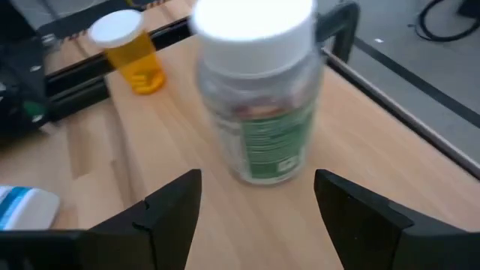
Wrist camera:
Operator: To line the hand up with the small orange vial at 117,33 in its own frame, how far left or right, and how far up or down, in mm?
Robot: 108 to the left; 65 up
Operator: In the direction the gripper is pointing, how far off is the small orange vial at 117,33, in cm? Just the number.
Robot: 11.5
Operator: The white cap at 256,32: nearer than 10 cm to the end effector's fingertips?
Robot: yes
